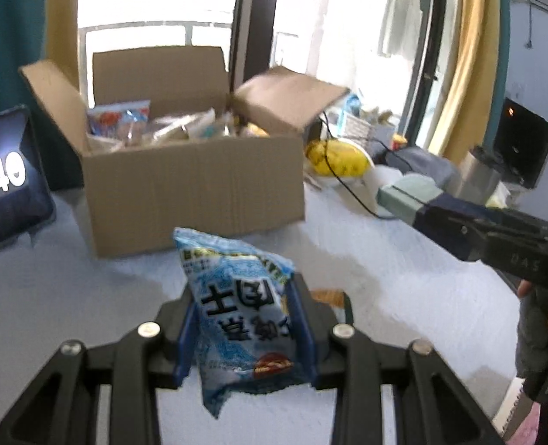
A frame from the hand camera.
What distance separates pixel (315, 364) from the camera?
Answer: 7.1 cm
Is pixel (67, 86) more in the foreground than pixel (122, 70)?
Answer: yes
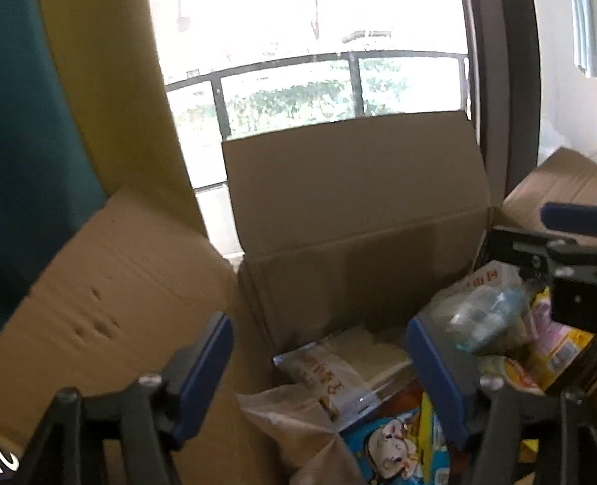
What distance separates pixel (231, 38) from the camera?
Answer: 133.7 cm
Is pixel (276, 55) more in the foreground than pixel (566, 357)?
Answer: no
